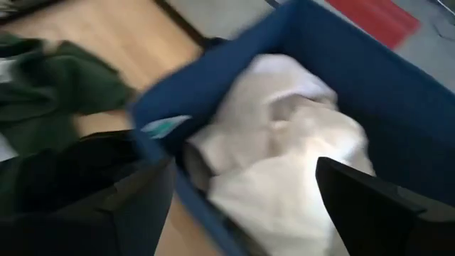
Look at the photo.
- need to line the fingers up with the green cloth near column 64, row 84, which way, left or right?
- left
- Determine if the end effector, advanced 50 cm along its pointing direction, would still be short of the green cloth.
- no
